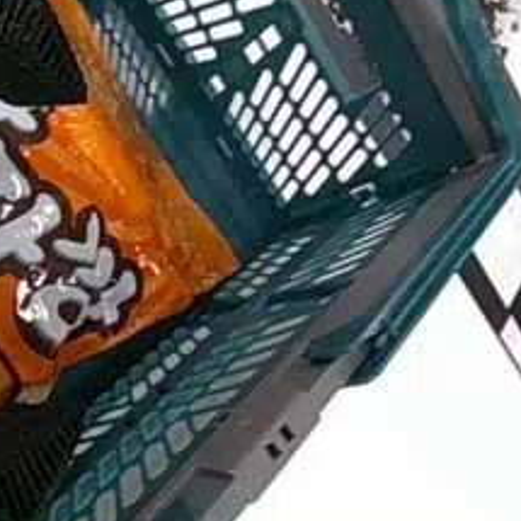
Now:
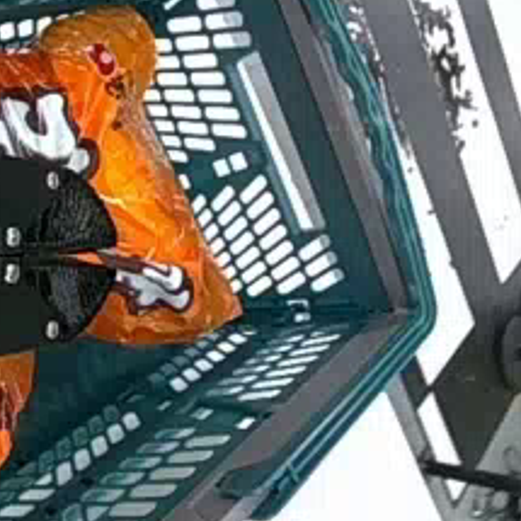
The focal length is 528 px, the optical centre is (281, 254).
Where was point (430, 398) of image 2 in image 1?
[510, 321]
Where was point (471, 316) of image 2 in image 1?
out of view
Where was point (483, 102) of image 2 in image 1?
[520, 1]
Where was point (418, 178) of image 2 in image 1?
hidden
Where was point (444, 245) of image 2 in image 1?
hidden
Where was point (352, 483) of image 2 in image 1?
[447, 384]
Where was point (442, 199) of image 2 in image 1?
hidden
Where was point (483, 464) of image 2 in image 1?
out of view
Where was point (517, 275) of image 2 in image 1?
out of view
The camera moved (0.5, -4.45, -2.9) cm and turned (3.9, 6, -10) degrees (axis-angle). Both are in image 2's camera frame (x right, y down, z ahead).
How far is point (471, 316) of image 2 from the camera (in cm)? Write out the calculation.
Same point in image 1: out of view, so can't triangulate
Depth by eye: about 210.2 cm
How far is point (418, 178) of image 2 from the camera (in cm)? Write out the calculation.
Same point in image 1: hidden, so can't triangulate
Depth by eye: about 192.4 cm
